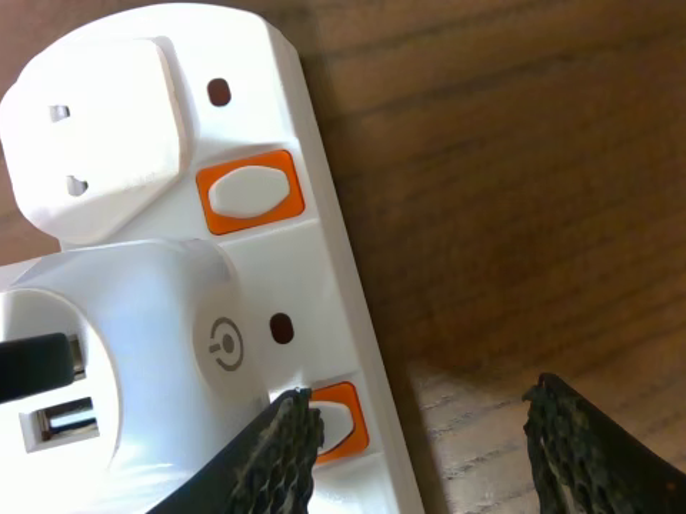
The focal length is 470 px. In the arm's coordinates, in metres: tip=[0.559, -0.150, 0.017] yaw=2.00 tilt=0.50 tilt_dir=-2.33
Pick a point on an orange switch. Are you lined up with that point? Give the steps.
Orange switch: pixel (339, 420)
Where the gripper would land: (423, 392)
Offset right in the image ≈ -0.015 m
Offset up in the image ≈ -0.002 m
Image right, in the arm's axes = (cos(yaw), sin(yaw)) = (cos(2.00), sin(2.00)) = (-0.416, 0.909)
Image up, in the arm's axes = (-sin(yaw), cos(yaw)) = (-0.909, -0.416)
Move = offset right × image right + offset up × image up = -0.015 × (-0.416, 0.909) + (-0.002) × (-0.909, -0.416) = (0.008, -0.013) m
Target = tip + move = (0.559, -0.150) + (0.008, -0.013) = (0.567, -0.163) m
Length of the move = √(0.008² + (-0.013)²) = 0.015 m
Lined up (within 0.02 m)? 0.015 < 0.02, so yes
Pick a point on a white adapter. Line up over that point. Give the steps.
White adapter: pixel (82, 339)
Where the gripper would land: (423, 392)
Offset right in the image ≈ -0.043 m
Offset up in the image ≈ 0.021 m
Image right, in the arm's axes = (cos(yaw), sin(yaw)) = (cos(2.00), sin(2.00)) = (-0.416, 0.909)
Image up, in the arm's axes = (-sin(yaw), cos(yaw)) = (-0.909, -0.416)
Move = offset right × image right + offset up × image up = -0.043 × (-0.416, 0.909) + 0.021 × (-0.909, -0.416) = (-0.001, -0.048) m
Target = tip + move = (0.559, -0.150) + (-0.001, -0.048) = (0.558, -0.198) m
Length of the move = √((-0.001)² + (-0.048)²) = 0.048 m
Already lined up (within 0.02 m)? 0.048 ≥ 0.02, so no
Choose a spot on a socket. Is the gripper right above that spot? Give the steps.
Socket: pixel (165, 286)
Where the gripper would land: (423, 392)
Offset right in the image ≈ -0.033 m
Offset up in the image ≈ 0.028 m
Image right, in the arm's axes = (cos(yaw), sin(yaw)) = (cos(2.00), sin(2.00)) = (-0.416, 0.909)
Image up, in the arm's axes = (-sin(yaw), cos(yaw)) = (-0.909, -0.416)
Move = offset right × image right + offset up × image up = -0.033 × (-0.416, 0.909) + 0.028 × (-0.909, -0.416) = (-0.012, -0.042) m
Target = tip + move = (0.559, -0.150) + (-0.012, -0.042) = (0.547, -0.192) m
Length of the move = √((-0.012)² + (-0.042)²) = 0.044 m
Lined up (within 0.02 m)? 0.044 ≥ 0.02, so no
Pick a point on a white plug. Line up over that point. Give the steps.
White plug: pixel (93, 136)
Where the gripper would land: (423, 392)
Offset right in the image ≈ -0.071 m
Offset up in the image ≈ 0.062 m
Image right, in the arm's axes = (cos(yaw), sin(yaw)) = (cos(2.00), sin(2.00)) = (-0.416, 0.909)
Image up, in the arm's axes = (-sin(yaw), cos(yaw)) = (-0.909, -0.416)
Move = offset right × image right + offset up × image up = -0.071 × (-0.416, 0.909) + 0.062 × (-0.909, -0.416) = (-0.027, -0.090) m
Target = tip + move = (0.559, -0.150) + (-0.027, -0.090) = (0.532, -0.240) m
Length of the move = √((-0.027)² + (-0.090)²) = 0.094 m
Already lined up (within 0.02 m)? 0.094 ≥ 0.02, so no
